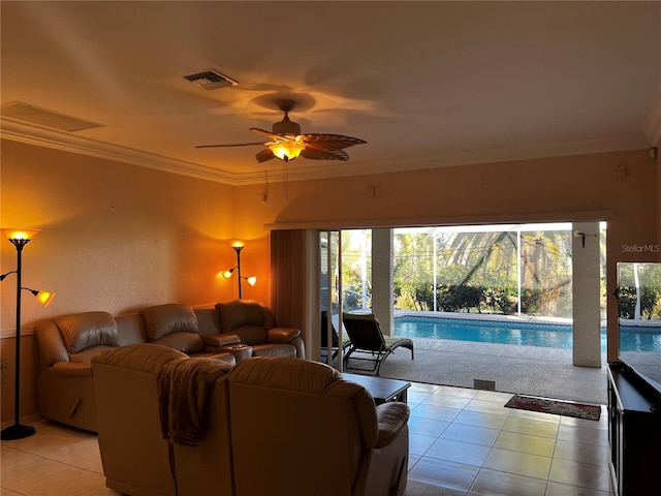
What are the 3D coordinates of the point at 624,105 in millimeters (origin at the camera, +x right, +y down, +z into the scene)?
(2293, -1108, 3744)

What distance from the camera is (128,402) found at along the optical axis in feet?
9.37

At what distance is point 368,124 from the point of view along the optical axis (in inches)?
169

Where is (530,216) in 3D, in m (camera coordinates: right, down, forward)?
(2.13, -0.34, 5.11)

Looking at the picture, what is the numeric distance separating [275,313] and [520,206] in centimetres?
347

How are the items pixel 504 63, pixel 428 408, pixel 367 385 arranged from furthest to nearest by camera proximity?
pixel 428 408
pixel 367 385
pixel 504 63

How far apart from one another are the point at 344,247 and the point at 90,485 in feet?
27.4

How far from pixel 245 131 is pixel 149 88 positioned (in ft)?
4.17

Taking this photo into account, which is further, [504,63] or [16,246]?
[16,246]

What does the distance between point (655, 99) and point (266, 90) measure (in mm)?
2869

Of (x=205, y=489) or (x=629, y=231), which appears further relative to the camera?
(x=629, y=231)

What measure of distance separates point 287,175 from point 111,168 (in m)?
2.24

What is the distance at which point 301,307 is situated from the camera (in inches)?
256

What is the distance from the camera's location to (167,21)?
2.41m

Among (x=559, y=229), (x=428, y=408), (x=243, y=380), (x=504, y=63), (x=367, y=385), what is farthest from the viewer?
(x=559, y=229)

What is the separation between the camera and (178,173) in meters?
6.12

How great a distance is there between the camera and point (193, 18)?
2.38m

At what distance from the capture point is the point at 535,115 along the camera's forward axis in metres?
4.00

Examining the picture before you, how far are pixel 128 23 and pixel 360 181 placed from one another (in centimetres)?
395

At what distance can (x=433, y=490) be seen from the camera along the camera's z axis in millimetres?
3154

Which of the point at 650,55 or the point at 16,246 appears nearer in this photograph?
the point at 650,55

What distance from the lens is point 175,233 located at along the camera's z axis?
6090mm

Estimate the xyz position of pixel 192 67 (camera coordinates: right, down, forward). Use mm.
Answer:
(-859, -1123, 2990)
